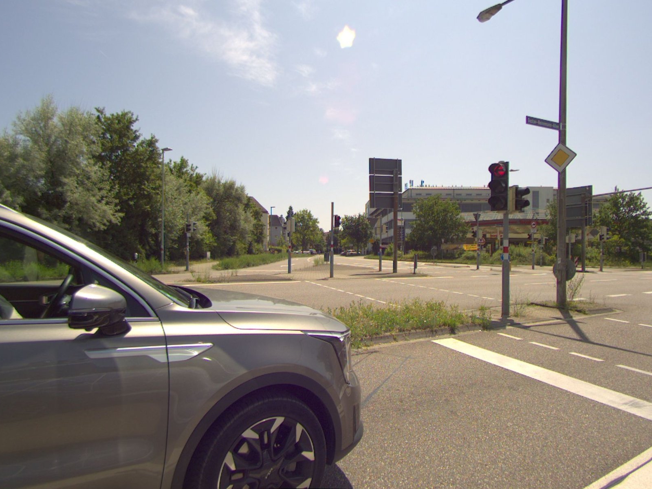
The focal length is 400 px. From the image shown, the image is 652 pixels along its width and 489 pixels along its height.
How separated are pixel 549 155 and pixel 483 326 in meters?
6.05

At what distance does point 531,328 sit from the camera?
7.71 meters

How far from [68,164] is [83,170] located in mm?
1317

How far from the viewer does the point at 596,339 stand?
707 centimetres

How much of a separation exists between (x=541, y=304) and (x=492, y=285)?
5.01 metres

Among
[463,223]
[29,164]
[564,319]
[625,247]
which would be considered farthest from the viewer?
[463,223]

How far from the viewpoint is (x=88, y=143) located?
22673 mm

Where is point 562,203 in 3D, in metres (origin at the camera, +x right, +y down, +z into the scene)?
(19.77, -3.34, 34.74)

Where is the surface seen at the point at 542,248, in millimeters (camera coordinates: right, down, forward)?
(27386, 493, 52445)

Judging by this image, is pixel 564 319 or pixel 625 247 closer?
pixel 564 319

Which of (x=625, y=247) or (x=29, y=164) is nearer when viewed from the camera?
(x=29, y=164)

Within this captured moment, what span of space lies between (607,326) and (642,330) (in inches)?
21.3

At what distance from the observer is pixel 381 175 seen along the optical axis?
2488cm

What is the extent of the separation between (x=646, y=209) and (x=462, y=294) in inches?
2077

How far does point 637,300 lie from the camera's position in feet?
40.9

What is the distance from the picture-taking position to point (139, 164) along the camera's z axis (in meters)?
25.6

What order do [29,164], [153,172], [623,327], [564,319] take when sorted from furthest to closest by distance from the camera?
[153,172] > [29,164] > [564,319] > [623,327]

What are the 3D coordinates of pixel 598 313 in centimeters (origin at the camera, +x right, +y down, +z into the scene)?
(637, 156, 972)

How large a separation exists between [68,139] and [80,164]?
59.6 inches

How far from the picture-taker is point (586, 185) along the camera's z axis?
33.3 m

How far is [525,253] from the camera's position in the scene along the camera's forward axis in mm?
50794

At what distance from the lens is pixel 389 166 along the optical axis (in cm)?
2495

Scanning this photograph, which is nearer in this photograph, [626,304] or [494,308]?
[494,308]
